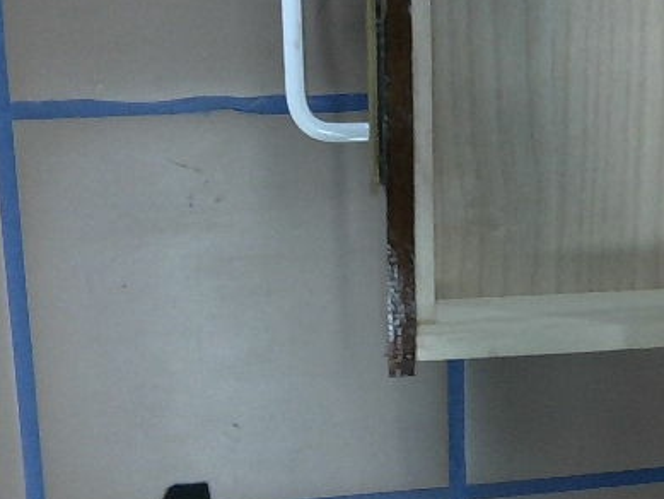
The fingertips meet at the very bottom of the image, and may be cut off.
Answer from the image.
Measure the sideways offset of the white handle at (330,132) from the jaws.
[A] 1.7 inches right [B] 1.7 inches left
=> B
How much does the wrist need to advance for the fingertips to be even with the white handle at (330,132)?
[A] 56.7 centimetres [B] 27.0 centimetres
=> B
